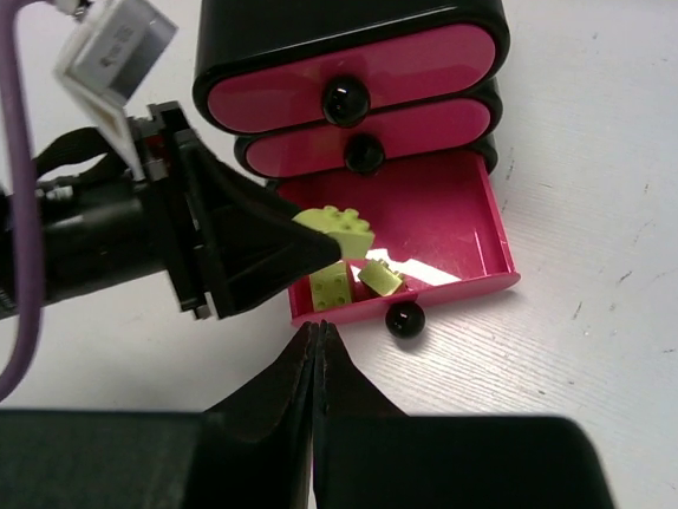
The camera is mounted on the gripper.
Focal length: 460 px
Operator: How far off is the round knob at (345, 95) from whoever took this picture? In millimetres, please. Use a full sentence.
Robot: The camera sees the round knob at (345, 95) at a depth of 269 mm.
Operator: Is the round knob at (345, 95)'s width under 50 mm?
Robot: yes
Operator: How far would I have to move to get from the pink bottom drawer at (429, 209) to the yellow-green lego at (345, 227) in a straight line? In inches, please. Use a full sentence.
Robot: Measured point to point, the pink bottom drawer at (429, 209) and the yellow-green lego at (345, 227) are 4.9 in apart.
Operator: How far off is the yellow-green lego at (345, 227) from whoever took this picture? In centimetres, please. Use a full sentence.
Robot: The yellow-green lego at (345, 227) sits 29.9 cm from the camera.
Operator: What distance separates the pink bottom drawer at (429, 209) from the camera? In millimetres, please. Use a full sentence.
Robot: The distance from the camera to the pink bottom drawer at (429, 209) is 396 mm.
